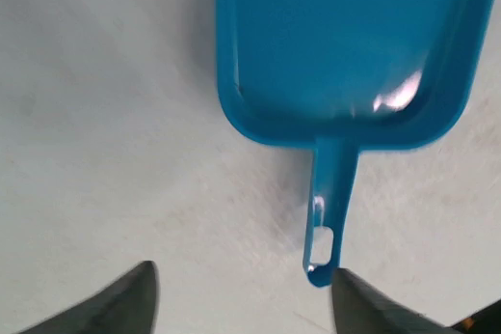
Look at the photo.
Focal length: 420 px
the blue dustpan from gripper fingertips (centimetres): 11.9
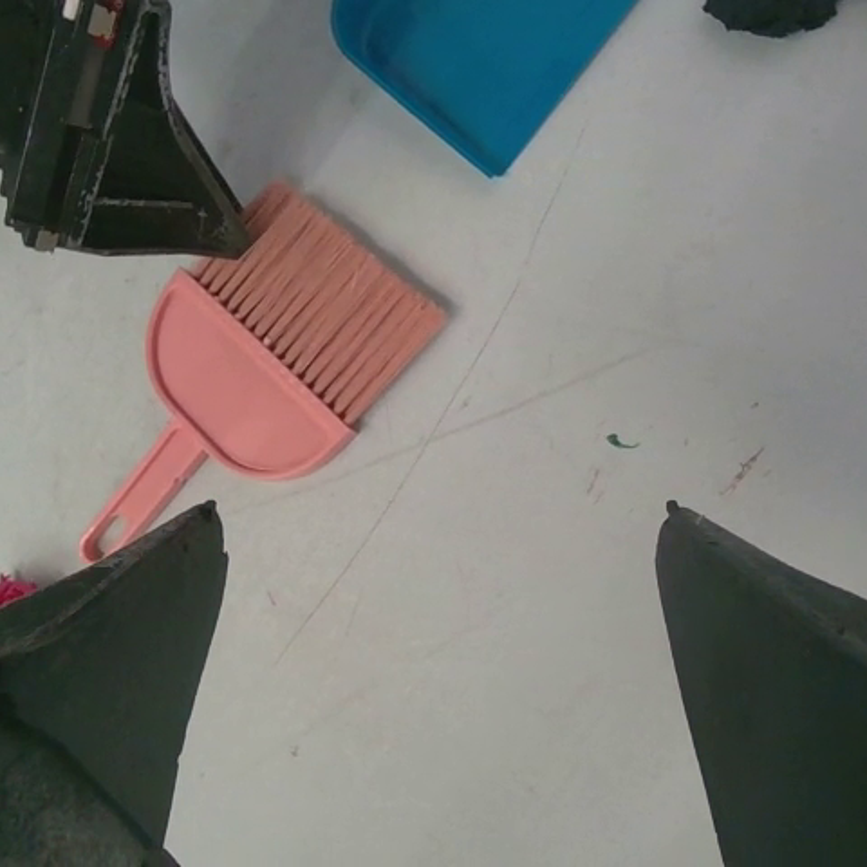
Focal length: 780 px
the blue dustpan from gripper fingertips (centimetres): 26.6
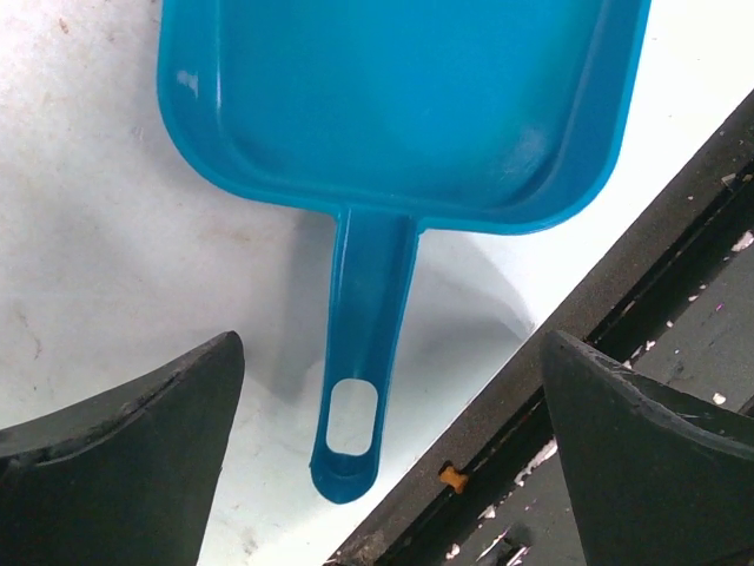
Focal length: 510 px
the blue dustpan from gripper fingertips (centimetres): 6.6
